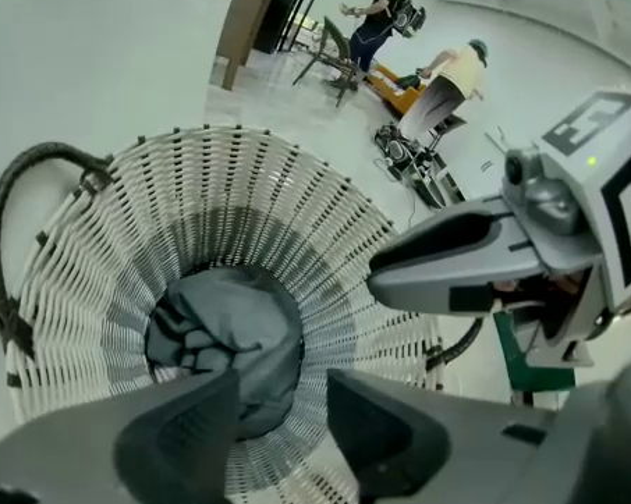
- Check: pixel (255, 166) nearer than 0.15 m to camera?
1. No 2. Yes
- 1
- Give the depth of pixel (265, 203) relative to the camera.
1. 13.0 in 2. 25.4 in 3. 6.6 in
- 1
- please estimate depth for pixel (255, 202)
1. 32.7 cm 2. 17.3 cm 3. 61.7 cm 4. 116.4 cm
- 1
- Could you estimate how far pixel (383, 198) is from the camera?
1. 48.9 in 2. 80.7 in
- 1
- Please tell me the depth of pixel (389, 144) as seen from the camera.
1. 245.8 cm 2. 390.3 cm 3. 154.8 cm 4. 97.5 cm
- 3
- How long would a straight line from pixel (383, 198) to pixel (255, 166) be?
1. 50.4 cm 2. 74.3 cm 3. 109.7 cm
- 3
